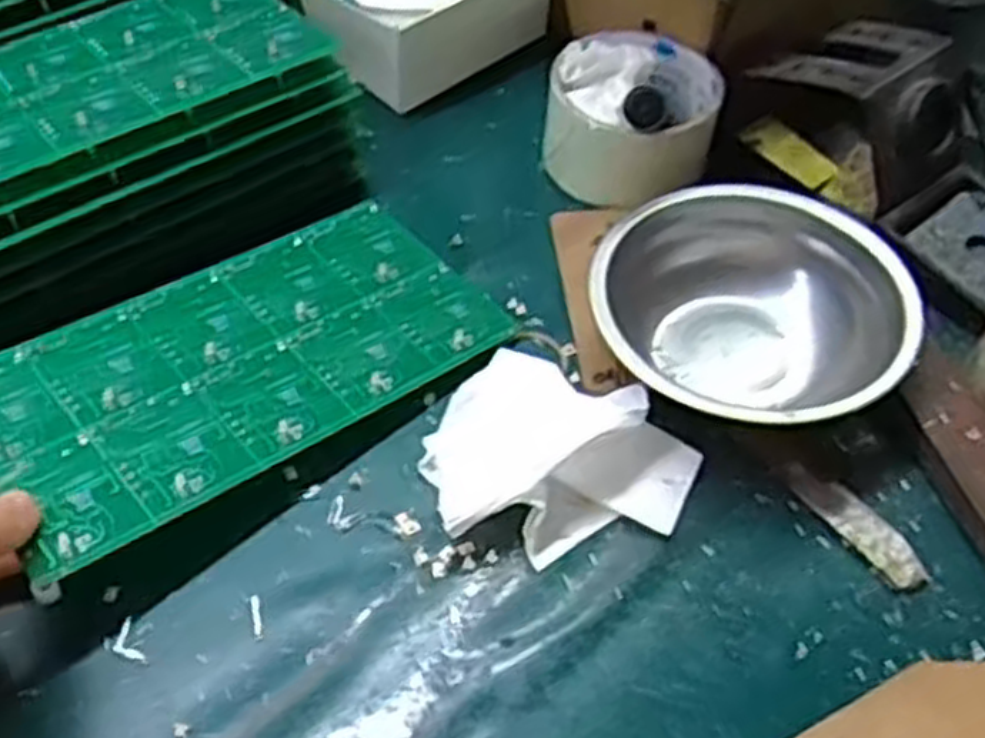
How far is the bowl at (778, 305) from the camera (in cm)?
44.4
